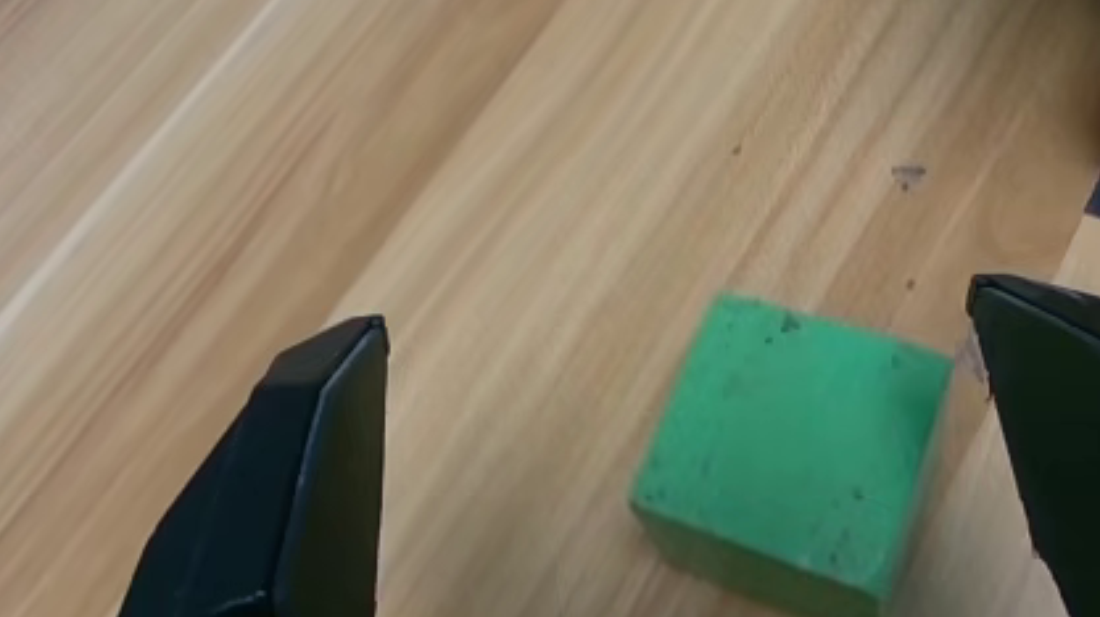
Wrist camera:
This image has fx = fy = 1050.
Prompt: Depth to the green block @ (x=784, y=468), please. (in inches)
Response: 6.6 in.

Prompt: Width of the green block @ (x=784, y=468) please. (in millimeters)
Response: 42 mm.

